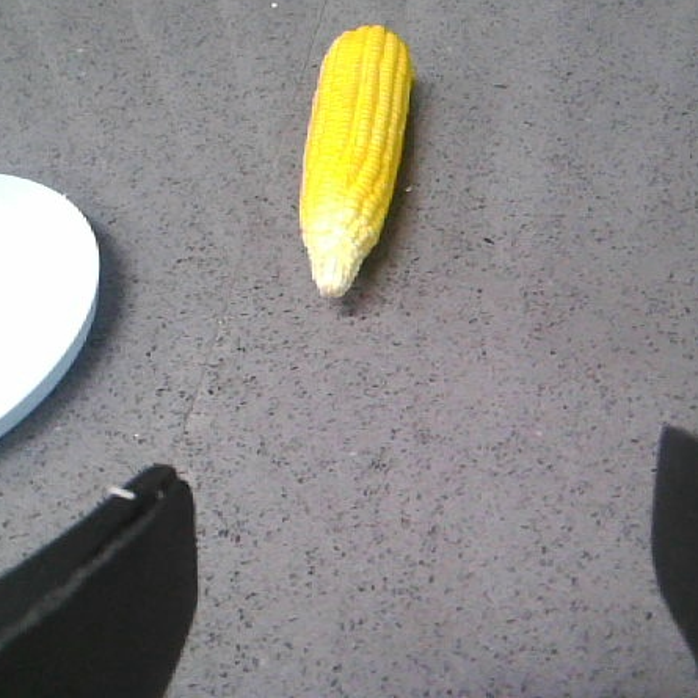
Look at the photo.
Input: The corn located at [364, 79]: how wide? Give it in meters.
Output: 0.046 meters
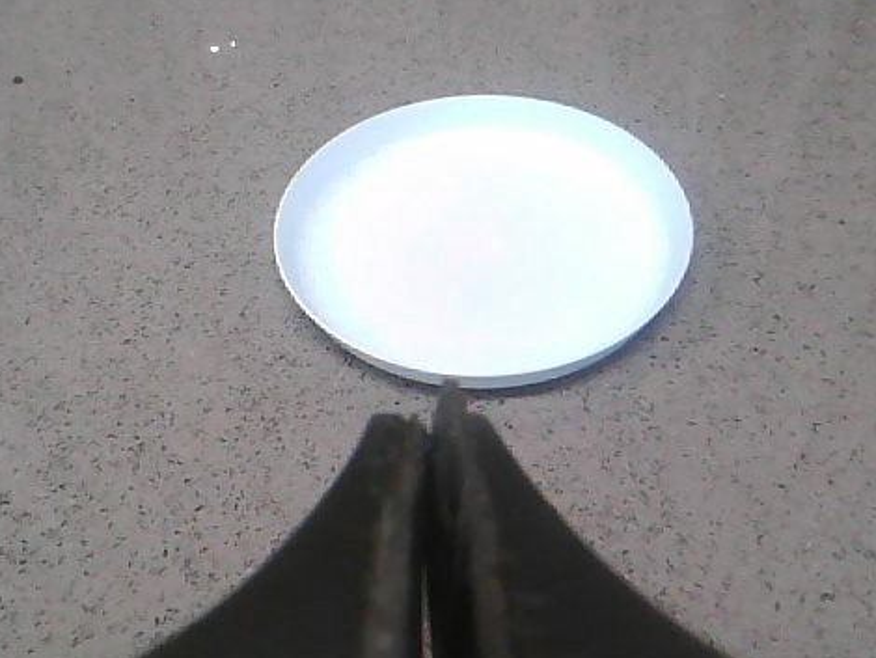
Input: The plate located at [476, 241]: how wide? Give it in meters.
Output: 0.181 meters
